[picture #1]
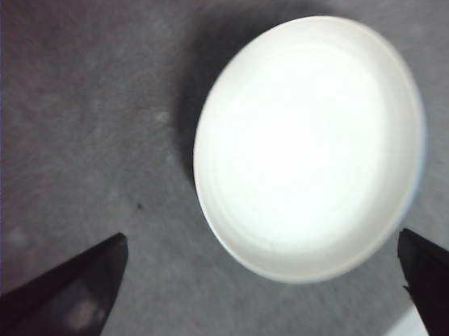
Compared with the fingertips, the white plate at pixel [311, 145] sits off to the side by 3.9 cm right.
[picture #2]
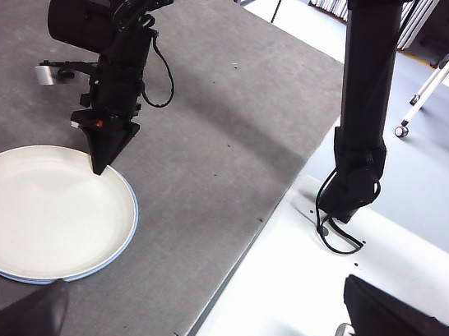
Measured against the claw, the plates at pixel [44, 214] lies left.
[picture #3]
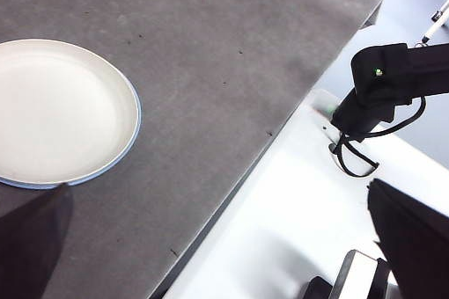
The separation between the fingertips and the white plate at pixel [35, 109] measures 42.4 cm.
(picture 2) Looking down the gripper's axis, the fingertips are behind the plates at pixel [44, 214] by 34.1 cm.
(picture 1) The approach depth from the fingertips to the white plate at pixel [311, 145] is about 18.8 cm.
